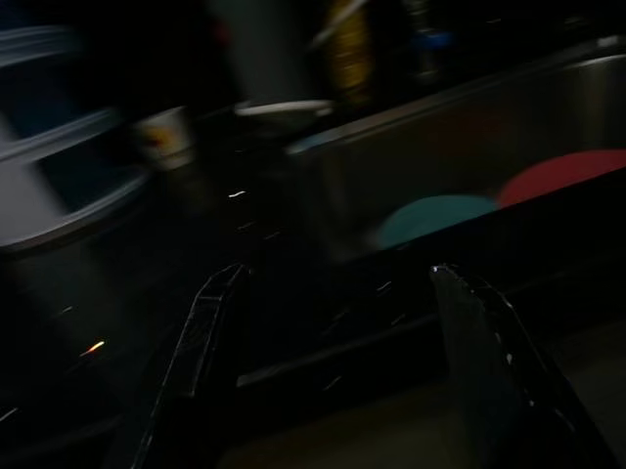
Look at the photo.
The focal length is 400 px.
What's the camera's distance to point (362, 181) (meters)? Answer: Around 0.613m.
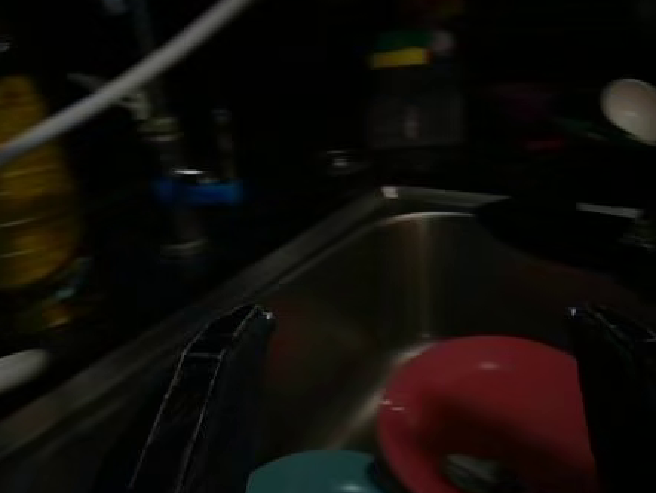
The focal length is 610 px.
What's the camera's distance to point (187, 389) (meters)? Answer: Around 0.081m.
